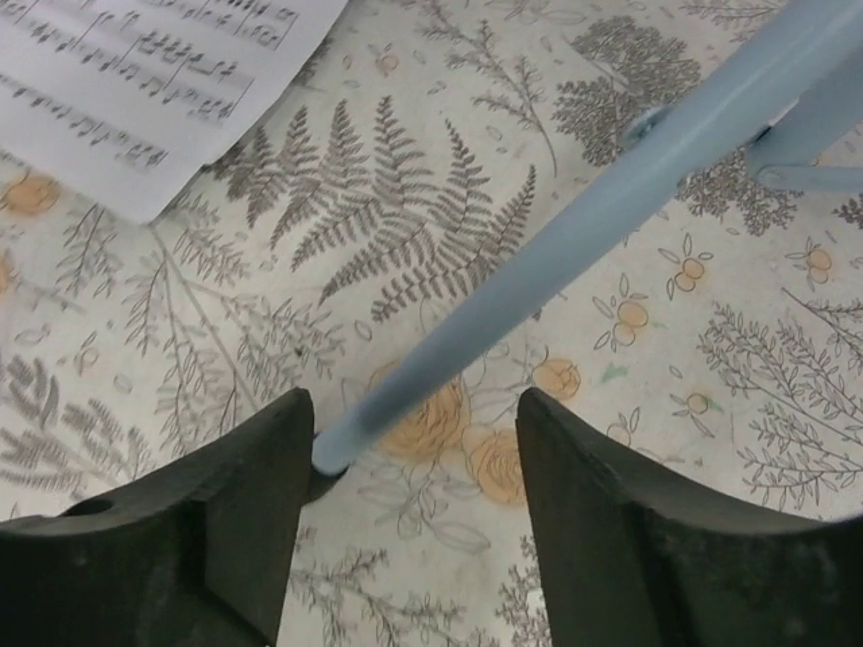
Looking at the page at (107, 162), you'd find the gripper off to the right in this shot.
Horizontally, the gripper falls on this side of the paper at (159, 73) in the photo: right
